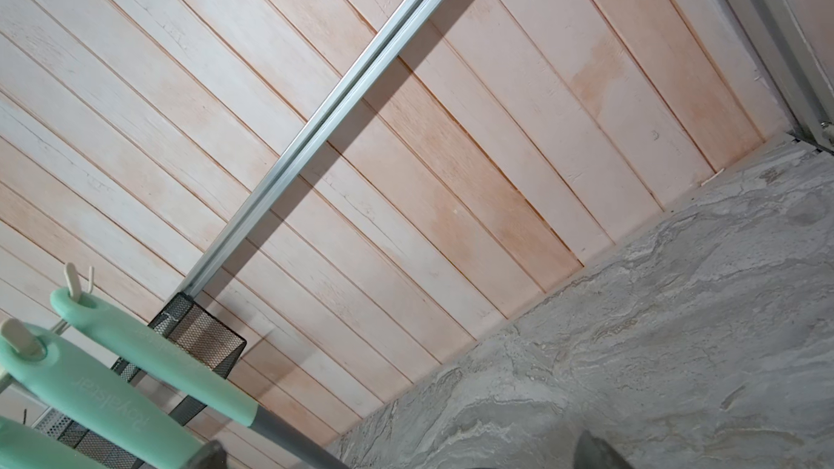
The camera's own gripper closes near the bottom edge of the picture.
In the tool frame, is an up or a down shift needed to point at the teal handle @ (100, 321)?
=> down
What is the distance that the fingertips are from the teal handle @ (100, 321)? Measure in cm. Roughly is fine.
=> 17
